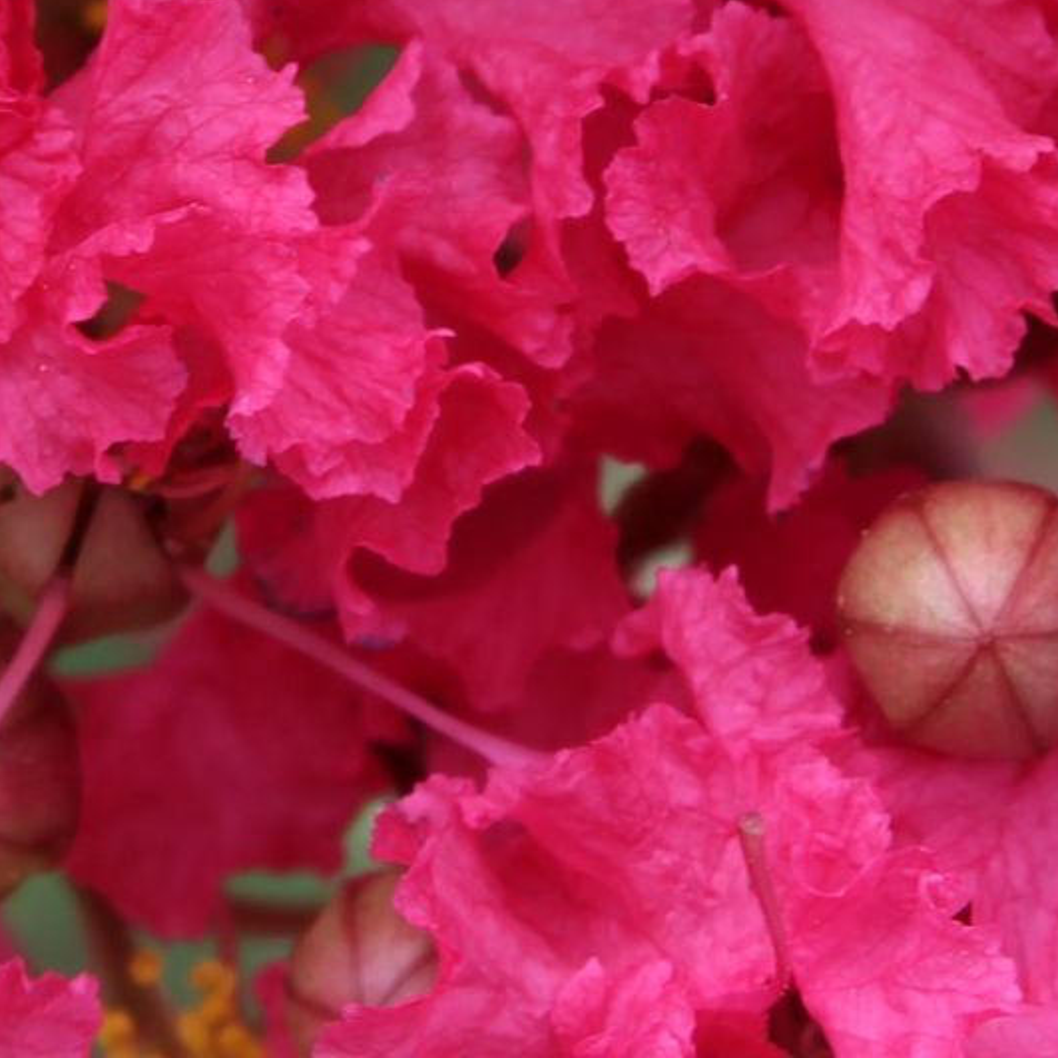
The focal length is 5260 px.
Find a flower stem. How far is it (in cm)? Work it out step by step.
Pixel: (359, 670)
Endpoints: (180, 572), (534, 766)
Size in the image = sqrt((534 - 180)**2 + (766 - 572)**2) = 404 px
Physical size ~ 1.1 cm
Distance = focal length * physical size / size in the image = 5260 * 1.1 / 404 = 14.3 cm
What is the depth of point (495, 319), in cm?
13.9
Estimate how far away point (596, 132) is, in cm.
14.2
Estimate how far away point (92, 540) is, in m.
0.146
